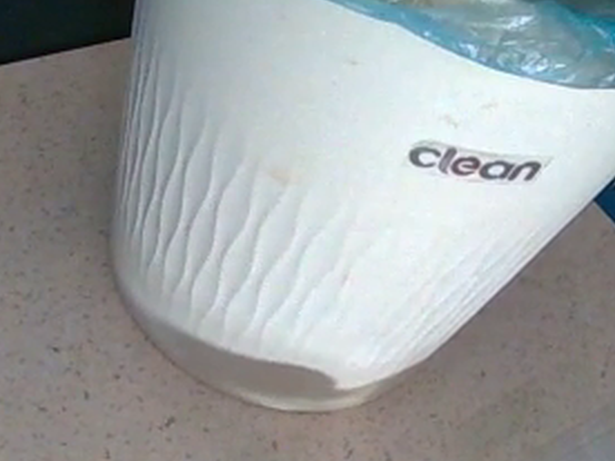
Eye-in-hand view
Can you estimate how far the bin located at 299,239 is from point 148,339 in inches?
6.6 in

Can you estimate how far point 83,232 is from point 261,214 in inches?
7.9 in

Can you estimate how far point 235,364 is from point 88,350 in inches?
3.4 in

